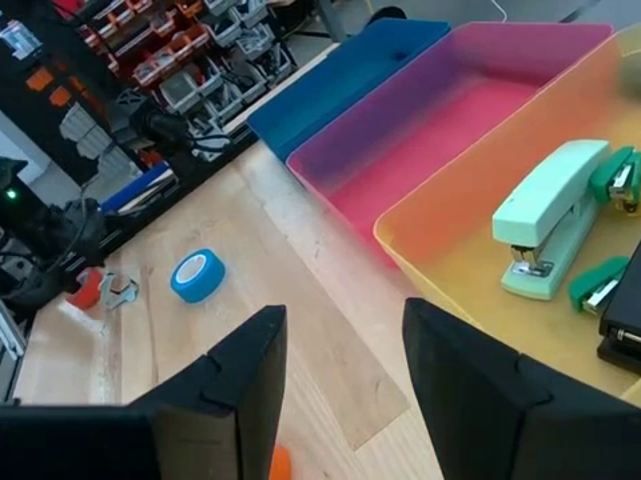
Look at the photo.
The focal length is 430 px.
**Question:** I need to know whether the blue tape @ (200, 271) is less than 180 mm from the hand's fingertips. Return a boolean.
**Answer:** false

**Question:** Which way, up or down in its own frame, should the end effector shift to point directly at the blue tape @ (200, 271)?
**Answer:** down

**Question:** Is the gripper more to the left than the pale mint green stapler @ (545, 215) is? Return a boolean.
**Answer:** true

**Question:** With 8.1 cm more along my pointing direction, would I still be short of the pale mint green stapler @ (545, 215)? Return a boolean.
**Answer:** true

